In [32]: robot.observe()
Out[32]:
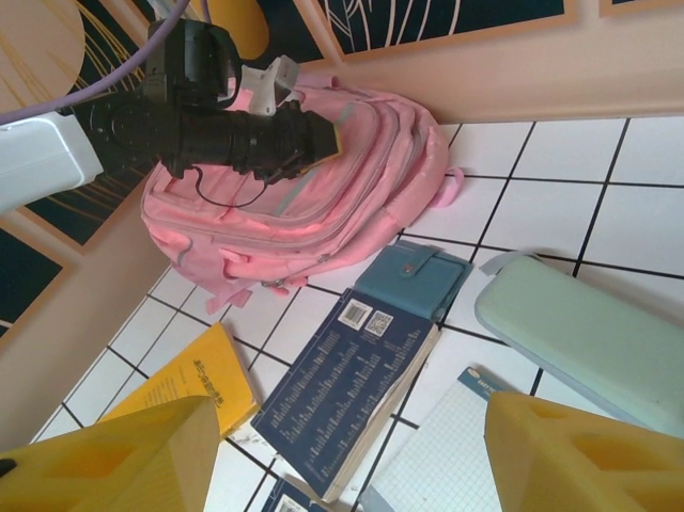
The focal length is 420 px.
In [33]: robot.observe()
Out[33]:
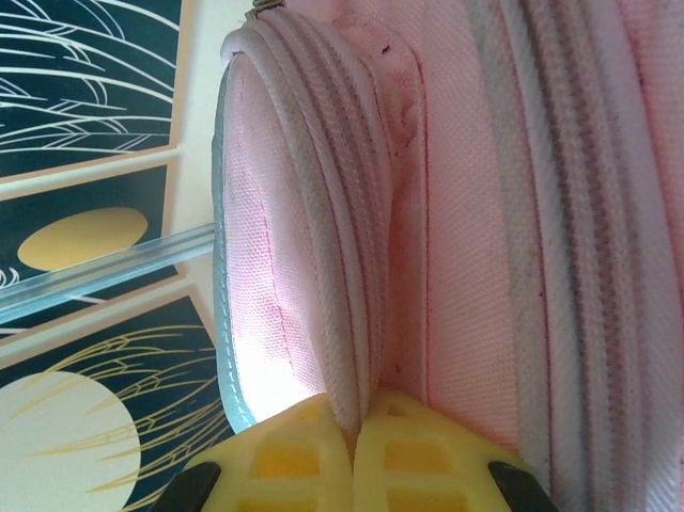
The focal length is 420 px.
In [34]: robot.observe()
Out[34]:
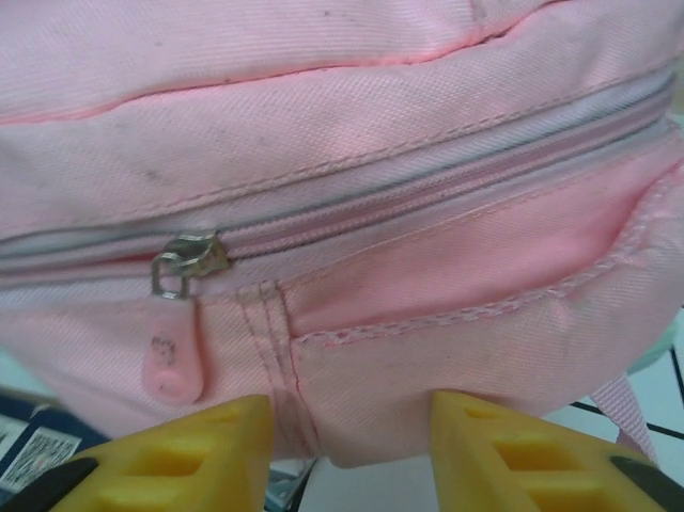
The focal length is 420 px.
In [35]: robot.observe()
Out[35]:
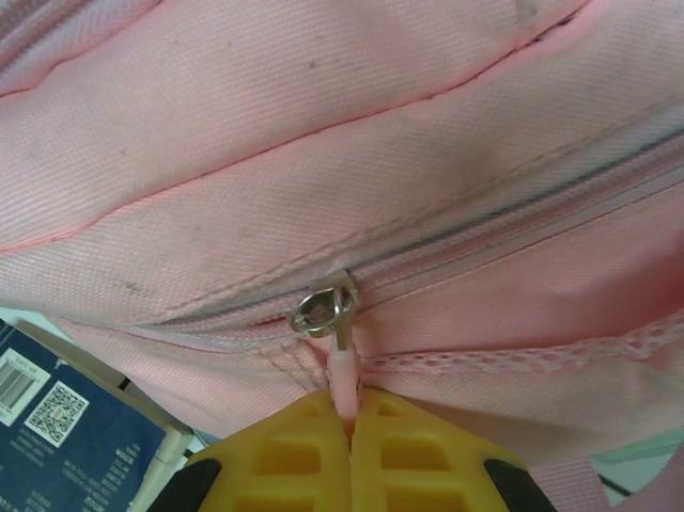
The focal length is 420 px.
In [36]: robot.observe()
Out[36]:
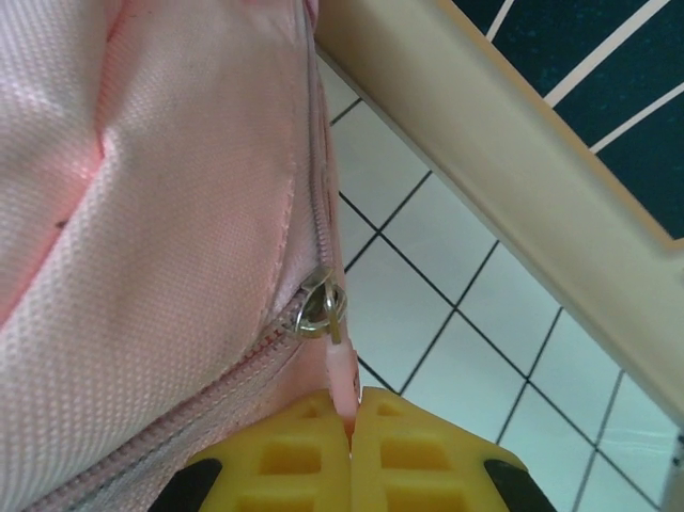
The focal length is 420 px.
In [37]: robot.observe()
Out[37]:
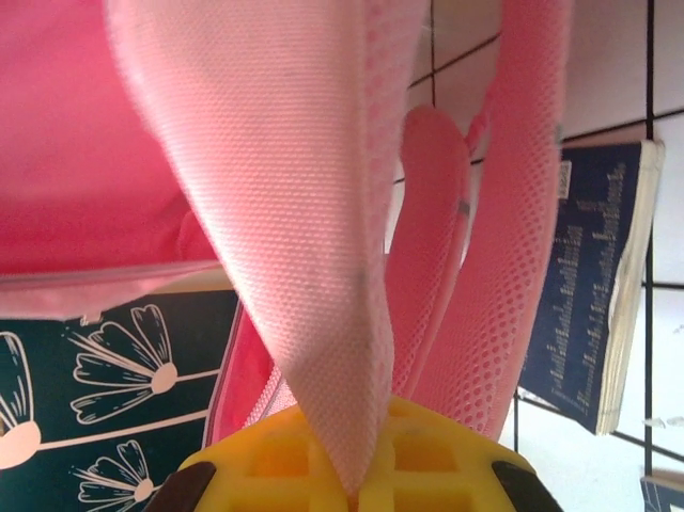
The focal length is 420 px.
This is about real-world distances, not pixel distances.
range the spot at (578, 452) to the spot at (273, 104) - 33.6cm.
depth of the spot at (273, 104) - 6.9cm.
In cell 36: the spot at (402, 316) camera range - 36.5cm.
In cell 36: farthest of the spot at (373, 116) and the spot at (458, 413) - The spot at (373, 116).
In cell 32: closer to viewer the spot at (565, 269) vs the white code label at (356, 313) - The spot at (565, 269).
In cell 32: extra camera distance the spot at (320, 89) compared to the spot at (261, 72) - 20.0cm.
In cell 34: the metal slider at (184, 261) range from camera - 8.6cm.
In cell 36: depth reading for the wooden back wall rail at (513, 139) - 38.4cm.
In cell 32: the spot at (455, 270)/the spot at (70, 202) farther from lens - The spot at (70, 202).
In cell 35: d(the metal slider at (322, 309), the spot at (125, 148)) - 4.3cm.
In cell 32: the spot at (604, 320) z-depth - 31.4cm.
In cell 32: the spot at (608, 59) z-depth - 45.2cm.
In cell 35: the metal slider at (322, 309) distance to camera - 7.7cm.
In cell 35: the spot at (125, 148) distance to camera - 6.9cm.
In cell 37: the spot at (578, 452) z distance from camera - 29.9cm.
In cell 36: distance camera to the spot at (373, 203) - 38.6cm.
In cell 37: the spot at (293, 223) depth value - 6.9cm.
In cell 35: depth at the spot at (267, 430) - 7.2cm.
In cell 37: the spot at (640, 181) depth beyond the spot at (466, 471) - 18.9cm.
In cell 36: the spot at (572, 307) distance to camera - 45.1cm.
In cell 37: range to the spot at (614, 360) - 26.8cm.
